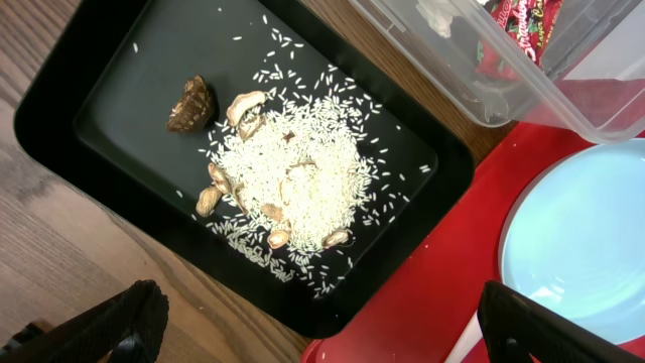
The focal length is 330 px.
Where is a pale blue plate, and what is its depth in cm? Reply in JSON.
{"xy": [571, 258], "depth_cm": 28.8}
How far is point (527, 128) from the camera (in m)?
0.262
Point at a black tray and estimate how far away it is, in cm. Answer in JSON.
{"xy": [102, 96], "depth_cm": 24.5}
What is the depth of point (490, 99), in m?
0.251
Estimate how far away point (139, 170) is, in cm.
25.7
